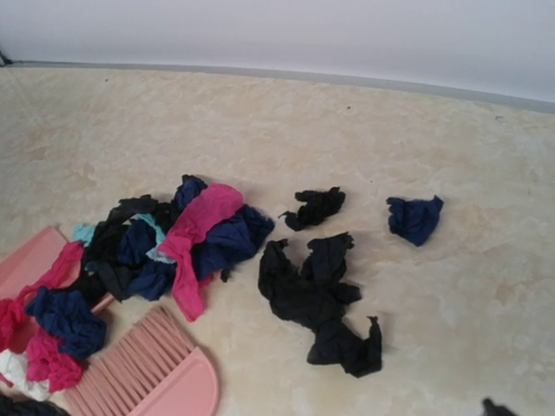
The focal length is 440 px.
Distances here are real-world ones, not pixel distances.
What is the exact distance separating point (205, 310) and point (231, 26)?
1.249 feet

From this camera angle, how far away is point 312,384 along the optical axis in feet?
1.07

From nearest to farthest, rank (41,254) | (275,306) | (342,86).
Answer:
(275,306)
(41,254)
(342,86)

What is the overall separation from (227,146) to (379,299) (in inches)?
9.87

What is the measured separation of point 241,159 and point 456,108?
25.2 cm

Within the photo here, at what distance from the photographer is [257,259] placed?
0.41 metres

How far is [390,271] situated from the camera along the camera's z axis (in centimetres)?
37.4

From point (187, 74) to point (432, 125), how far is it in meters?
0.35

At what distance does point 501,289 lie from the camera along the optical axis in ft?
1.12

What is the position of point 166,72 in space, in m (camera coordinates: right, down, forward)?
(-0.157, -0.202, 0.630)

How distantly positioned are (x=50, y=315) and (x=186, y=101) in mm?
330

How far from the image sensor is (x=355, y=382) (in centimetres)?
32.3

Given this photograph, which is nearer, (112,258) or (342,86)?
(112,258)

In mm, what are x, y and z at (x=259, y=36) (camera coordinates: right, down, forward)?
(-18, -228, 564)

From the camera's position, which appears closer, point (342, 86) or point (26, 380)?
point (26, 380)

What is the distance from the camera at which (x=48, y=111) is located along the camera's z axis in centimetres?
64.0

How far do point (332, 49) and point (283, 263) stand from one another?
12.11 inches

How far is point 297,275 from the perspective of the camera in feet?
1.20

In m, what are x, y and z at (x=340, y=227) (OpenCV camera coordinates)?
(0.063, 0.018, 0.411)

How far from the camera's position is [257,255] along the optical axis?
40.9 cm

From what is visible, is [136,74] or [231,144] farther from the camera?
[136,74]

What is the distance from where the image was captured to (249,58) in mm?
602

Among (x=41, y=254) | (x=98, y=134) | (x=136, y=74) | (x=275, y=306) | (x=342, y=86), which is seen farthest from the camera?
(x=136, y=74)
